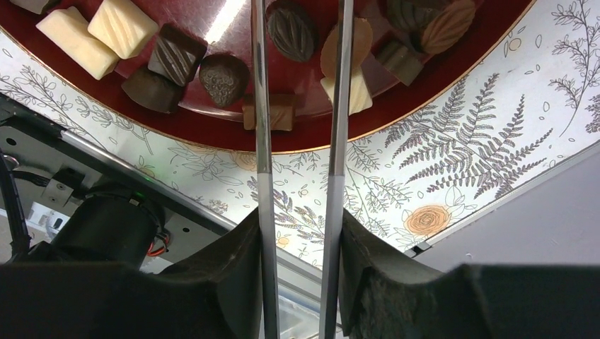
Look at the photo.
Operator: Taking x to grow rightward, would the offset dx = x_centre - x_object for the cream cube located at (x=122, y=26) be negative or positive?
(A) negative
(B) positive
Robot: (B) positive
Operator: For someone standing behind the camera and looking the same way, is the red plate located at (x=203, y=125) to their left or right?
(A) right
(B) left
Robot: (B) left
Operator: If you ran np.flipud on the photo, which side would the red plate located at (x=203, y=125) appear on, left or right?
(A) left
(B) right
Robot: (A) left
